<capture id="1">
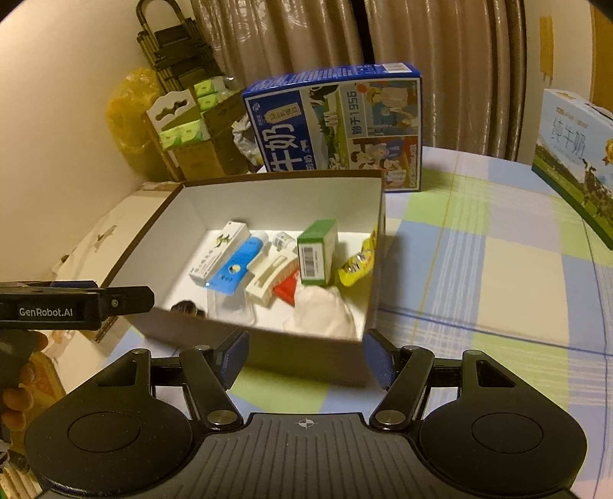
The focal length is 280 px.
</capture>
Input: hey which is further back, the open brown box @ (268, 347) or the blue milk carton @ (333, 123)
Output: The blue milk carton
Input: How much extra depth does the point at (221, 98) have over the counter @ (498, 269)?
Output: 906 millimeters
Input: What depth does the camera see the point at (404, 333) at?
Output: 325 millimeters
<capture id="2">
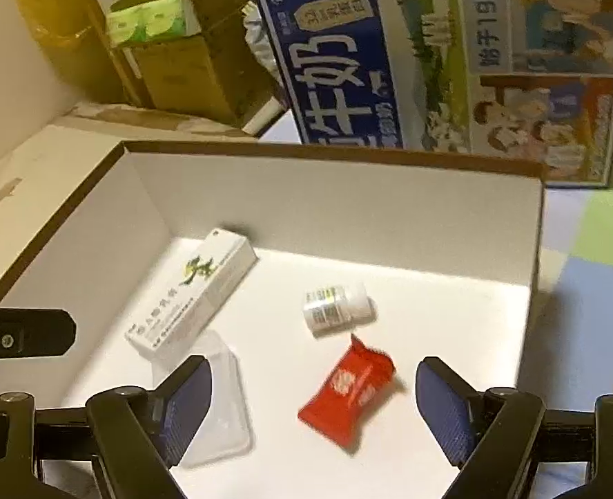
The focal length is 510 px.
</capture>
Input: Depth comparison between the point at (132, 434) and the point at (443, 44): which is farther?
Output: The point at (443, 44)
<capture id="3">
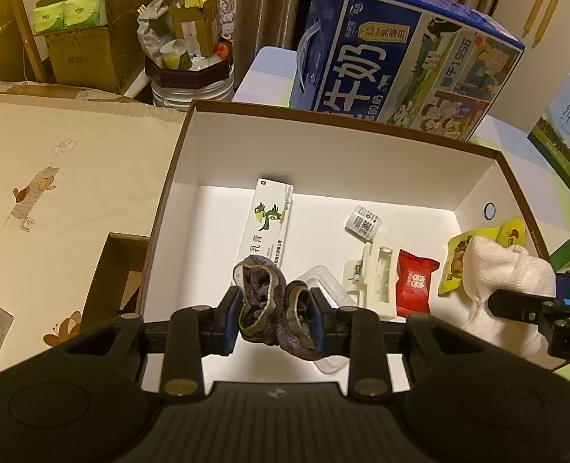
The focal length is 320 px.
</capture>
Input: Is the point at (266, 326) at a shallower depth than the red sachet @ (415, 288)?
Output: Yes
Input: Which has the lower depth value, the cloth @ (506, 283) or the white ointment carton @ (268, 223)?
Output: The cloth
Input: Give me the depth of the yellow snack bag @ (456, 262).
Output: 330 millimeters
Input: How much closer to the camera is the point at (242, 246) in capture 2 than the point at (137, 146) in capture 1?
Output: 855 millimeters
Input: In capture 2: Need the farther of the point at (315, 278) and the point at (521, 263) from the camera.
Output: The point at (315, 278)
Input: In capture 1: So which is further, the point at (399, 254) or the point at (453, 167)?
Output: The point at (453, 167)
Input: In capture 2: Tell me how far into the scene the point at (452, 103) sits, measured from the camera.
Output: 386 millimeters
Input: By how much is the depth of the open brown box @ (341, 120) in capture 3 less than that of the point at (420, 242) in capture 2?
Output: 88 millimeters
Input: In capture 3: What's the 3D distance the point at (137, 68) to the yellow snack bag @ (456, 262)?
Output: 1141 millimeters
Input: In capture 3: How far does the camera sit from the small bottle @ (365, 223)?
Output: 333 millimeters
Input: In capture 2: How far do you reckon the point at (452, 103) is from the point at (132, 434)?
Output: 370 millimeters
